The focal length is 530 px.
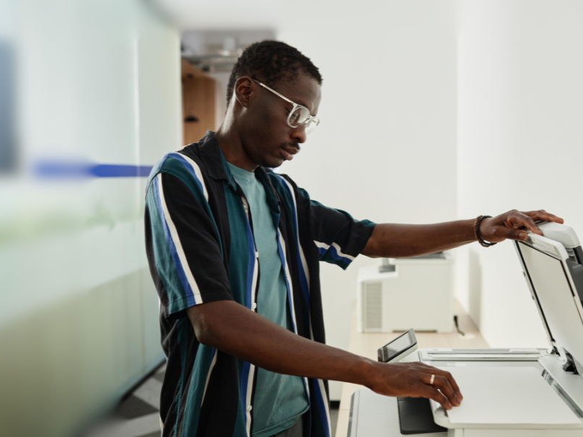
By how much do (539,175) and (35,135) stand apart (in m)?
1.99

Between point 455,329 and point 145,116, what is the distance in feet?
7.54

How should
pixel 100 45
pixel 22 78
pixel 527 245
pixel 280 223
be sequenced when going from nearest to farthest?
pixel 527 245
pixel 280 223
pixel 22 78
pixel 100 45

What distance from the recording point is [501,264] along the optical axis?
6.56ft

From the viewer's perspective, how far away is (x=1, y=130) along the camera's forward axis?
213cm

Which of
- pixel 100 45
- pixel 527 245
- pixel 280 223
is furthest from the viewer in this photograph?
pixel 100 45

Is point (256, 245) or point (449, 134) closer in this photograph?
point (256, 245)

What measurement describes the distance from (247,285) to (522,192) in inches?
43.5

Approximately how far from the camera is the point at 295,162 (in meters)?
3.40

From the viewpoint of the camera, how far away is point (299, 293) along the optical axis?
1.20 m

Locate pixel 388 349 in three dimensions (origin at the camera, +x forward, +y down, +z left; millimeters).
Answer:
(1143, 285, -213)

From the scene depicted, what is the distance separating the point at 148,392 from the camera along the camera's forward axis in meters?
3.33

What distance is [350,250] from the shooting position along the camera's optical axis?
1346mm

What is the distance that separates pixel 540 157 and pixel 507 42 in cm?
65

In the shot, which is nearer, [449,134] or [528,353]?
[528,353]

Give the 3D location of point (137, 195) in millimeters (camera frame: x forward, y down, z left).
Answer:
(3335, -140, 930)

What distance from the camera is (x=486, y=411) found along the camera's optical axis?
825mm

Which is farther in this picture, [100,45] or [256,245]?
[100,45]

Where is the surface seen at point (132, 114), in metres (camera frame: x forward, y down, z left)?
(3.27, -0.62, 0.94)

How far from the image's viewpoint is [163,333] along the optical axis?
3.52 ft

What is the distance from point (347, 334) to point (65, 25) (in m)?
2.30

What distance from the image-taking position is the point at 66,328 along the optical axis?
8.32ft

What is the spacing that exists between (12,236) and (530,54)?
201cm
